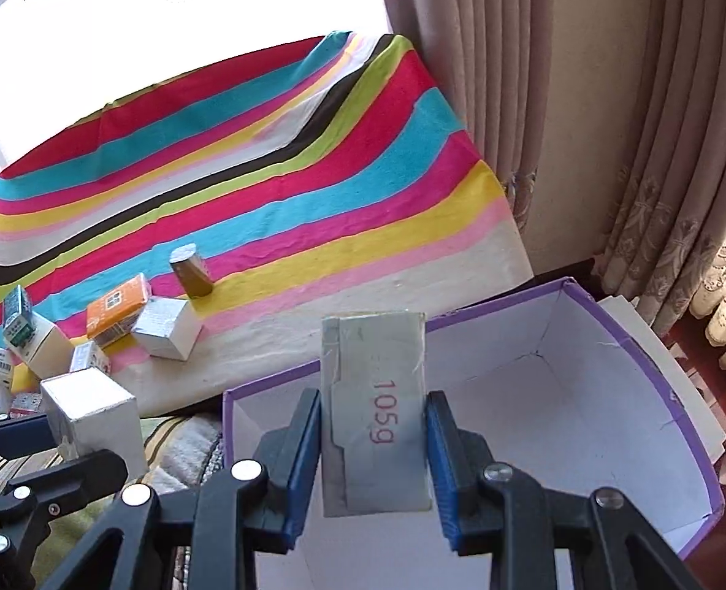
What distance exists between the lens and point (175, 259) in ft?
1.012

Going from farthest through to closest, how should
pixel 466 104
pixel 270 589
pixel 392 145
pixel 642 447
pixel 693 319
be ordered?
pixel 693 319 > pixel 466 104 > pixel 392 145 > pixel 642 447 > pixel 270 589

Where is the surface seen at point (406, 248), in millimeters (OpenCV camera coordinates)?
(40, -43, 346)

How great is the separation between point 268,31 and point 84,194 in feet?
1.546

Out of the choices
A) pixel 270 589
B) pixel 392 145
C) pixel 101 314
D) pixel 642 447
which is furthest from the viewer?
pixel 392 145

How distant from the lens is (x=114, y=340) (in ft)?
1.000

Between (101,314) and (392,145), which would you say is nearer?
(101,314)

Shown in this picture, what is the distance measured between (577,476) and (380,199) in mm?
344

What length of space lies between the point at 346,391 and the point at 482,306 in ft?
0.642

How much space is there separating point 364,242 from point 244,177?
0.243m

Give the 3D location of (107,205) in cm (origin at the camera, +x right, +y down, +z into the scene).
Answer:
(-44.0, -15.5, 52.9)

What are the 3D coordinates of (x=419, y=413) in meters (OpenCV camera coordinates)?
(0.017, 0.035, 0.108)

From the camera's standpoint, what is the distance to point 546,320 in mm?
323

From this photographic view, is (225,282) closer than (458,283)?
No

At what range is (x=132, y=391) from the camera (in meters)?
0.269

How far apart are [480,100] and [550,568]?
0.569m

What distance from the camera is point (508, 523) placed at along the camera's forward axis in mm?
60

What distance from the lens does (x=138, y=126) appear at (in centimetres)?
58.1

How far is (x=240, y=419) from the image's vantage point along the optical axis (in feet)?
0.852

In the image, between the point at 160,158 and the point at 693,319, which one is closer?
the point at 160,158

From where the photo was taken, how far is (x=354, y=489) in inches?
4.07

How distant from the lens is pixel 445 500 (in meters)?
0.076

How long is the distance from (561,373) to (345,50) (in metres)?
0.584
